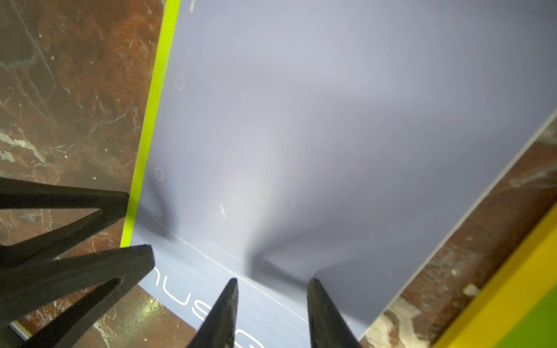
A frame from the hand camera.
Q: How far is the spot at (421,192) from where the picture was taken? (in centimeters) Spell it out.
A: Eight centimetres
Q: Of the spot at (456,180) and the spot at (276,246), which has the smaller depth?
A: The spot at (456,180)
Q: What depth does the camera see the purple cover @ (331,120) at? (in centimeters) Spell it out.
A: Eight centimetres
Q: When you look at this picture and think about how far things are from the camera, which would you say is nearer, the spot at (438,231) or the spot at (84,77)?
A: The spot at (438,231)
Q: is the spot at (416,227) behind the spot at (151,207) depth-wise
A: No
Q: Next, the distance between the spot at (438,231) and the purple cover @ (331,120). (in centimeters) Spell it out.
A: Six centimetres
